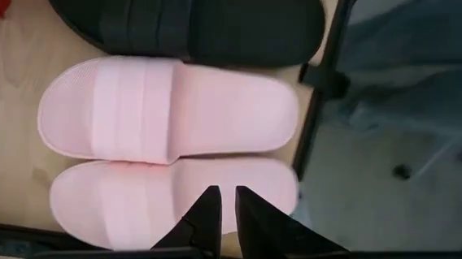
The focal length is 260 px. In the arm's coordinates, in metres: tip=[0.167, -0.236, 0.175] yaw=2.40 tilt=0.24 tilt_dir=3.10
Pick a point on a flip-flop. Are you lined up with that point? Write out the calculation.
Flip-flop: pixel (148, 110)
Where the gripper would land: (184, 137)
Error right in the picture ≈ -0.034 m
Error up in the picture ≈ 0.028 m
Picture right, in the arm's axes = (cos(yaw), sin(yaw)) = (cos(2.40), sin(2.40)) = (-0.737, 0.675)
Picture up, in the arm's axes = (-sin(yaw), cos(yaw)) = (-0.675, -0.737)
Move = error right × picture right + error up × picture up = -0.034 × (-0.737, 0.675) + 0.028 × (-0.675, -0.737) = (0.006, -0.044) m
New position = tip + move = (0.167, -0.236) + (0.006, -0.044) = (0.173, -0.280) m
Length of the move = √(0.006² + (-0.044)²) = 0.044 m
Lined up (within 0.02 m)? 0.044 ≥ 0.02, so no
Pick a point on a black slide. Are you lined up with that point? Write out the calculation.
Black slide: pixel (220, 32)
Where the gripper would land: (184, 137)
Error right in the picture ≈ 0.034 m
Error up in the picture ≈ 0.099 m
Picture right, in the arm's axes = (cos(yaw), sin(yaw)) = (cos(2.40), sin(2.40)) = (-0.737, 0.675)
Picture up, in the arm's axes = (-sin(yaw), cos(yaw)) = (-0.675, -0.737)
Move = error right × picture right + error up × picture up = 0.034 × (-0.737, 0.675) + 0.099 × (-0.675, -0.737) = (-0.092, -0.050) m
New position = tip + move = (0.167, -0.236) + (-0.092, -0.050) = (0.075, -0.286) m
Length of the move = √((-0.092)² + (-0.050)²) = 0.105 m
Lined up (within 0.02 m)? 0.105 ≥ 0.02, so no
